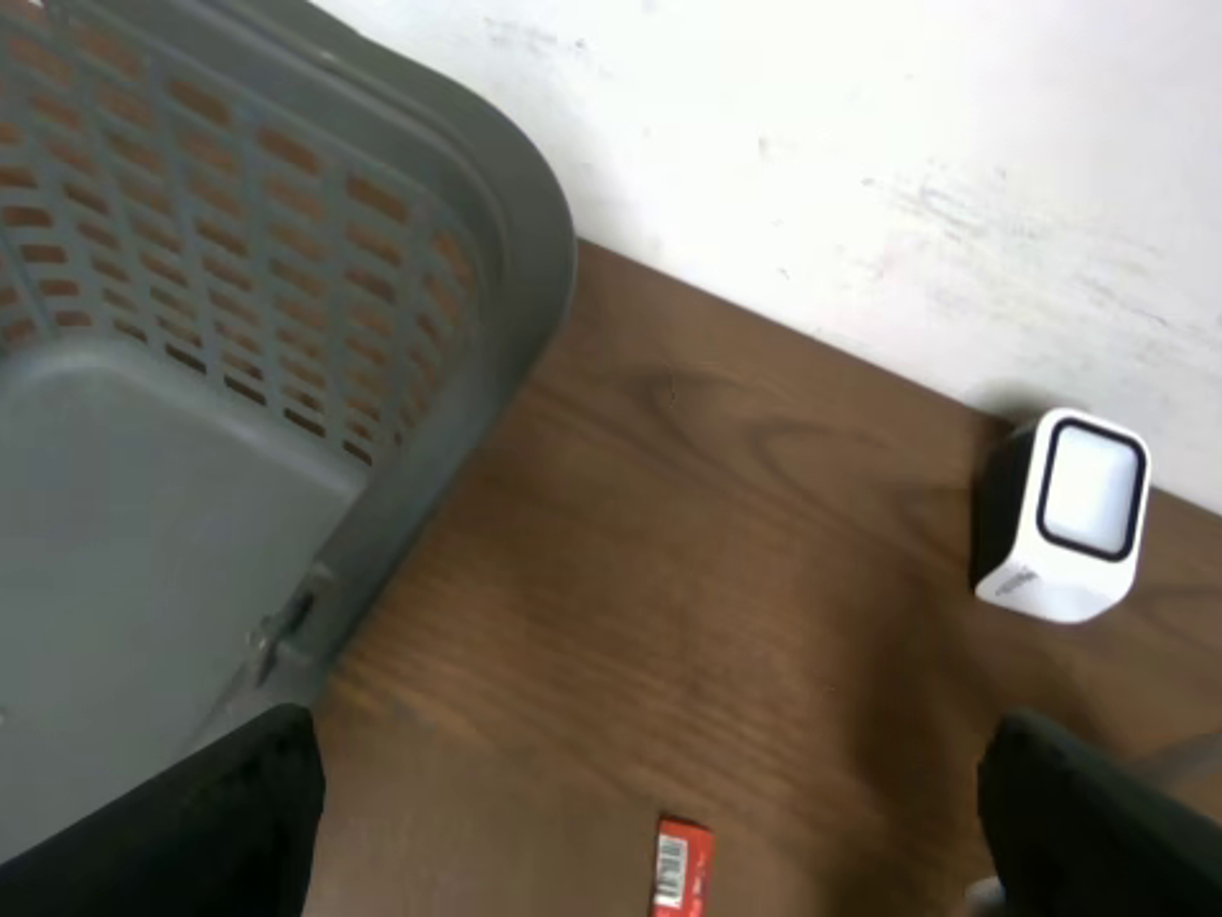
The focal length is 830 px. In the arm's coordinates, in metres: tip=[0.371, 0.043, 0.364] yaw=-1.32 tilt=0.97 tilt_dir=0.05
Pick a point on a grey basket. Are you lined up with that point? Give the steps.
Grey basket: pixel (199, 245)
Spot straight below the gripper: (428, 857)
Error right in the picture ≈ -0.143 m
Error up in the picture ≈ 0.245 m
Picture right, in the arm's axes = (cos(yaw), sin(yaw)) = (cos(-1.32), sin(-1.32)) = (0.248, -0.969)
Picture up, in the arm's axes = (-sin(yaw), cos(yaw)) = (0.969, 0.248)
Move = error right × picture right + error up × picture up = -0.143 × (0.248, -0.969) + 0.245 × (0.969, 0.248) = (0.202, 0.199) m
Goal = tip + move = (0.371, 0.043) + (0.202, 0.199) = (0.573, 0.242) m
Distance to move = √(0.202² + 0.199²) = 0.284 m
Lined up (within 0.02 m)? 0.284 ≥ 0.02, so no
